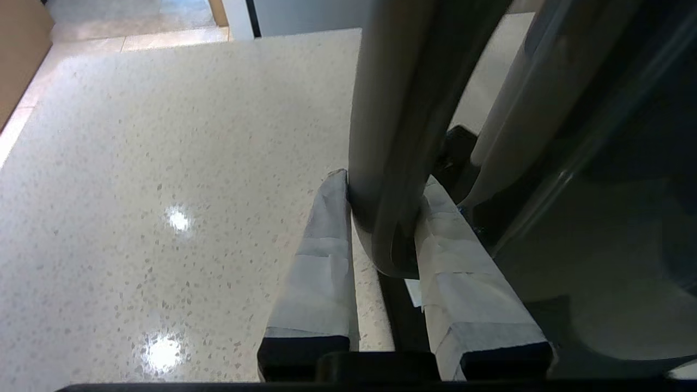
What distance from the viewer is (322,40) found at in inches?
18.02

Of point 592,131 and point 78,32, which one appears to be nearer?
point 592,131

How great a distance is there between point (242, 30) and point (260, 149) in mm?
1450

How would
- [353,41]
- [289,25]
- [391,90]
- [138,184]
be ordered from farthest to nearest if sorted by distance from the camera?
[289,25]
[353,41]
[138,184]
[391,90]

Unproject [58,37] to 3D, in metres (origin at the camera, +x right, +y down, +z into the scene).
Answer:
(-1.681, -0.957, 2.058)

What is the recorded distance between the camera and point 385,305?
0.25 m

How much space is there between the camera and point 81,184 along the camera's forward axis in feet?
1.06

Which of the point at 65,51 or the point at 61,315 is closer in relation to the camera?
the point at 61,315

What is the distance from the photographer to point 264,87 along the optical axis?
1.311 ft

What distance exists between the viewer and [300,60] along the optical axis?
16.93 inches

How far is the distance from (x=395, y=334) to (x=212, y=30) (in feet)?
7.73

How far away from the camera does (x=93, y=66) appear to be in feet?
1.42

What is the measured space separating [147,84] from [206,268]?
26.5 cm

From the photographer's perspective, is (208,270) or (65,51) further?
(65,51)

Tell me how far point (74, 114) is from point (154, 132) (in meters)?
0.10

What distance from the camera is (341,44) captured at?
45.0 centimetres

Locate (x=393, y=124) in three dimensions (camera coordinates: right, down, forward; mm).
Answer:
(12, -21, 94)

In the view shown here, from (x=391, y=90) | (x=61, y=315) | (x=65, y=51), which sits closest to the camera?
(x=391, y=90)

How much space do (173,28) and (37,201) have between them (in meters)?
2.25

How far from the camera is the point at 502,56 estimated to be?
0.43 meters

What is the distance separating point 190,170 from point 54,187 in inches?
4.89

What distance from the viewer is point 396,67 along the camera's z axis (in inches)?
3.35

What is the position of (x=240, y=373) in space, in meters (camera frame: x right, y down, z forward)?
(-0.069, 0.111, 0.229)
